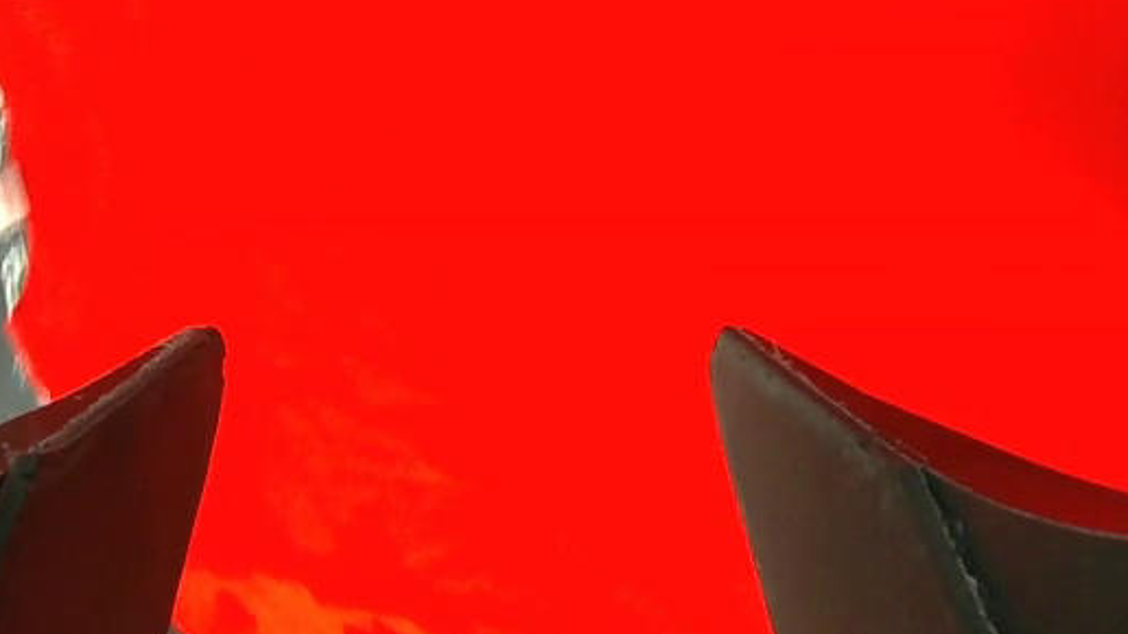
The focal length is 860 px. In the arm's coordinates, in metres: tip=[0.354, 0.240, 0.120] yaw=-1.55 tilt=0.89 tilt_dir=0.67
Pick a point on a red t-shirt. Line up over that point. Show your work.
Red t-shirt: pixel (473, 55)
Spot straight below the gripper: (707, 244)
Gap right in the picture ≈ -0.076 m
Gap up in the picture ≈ 0.051 m
Picture right, in the arm's axes = (cos(yaw), sin(yaw)) = (cos(-1.55), sin(-1.55)) = (0.021, -1.000)
Picture up, in the arm's axes = (-sin(yaw), cos(yaw)) = (1.000, 0.021)
Move = gap right × picture right + gap up × picture up = -0.076 × (0.021, -1.000) + 0.051 × (1.000, 0.021) = (0.049, 0.077) m
Target = tip + move = (0.354, 0.240) + (0.049, 0.077) = (0.403, 0.317) m
Distance to move = √(0.049² + 0.077²) = 0.091 m
Lined up to begin with (within 0.02 m)? 0.091 ≥ 0.02, so no
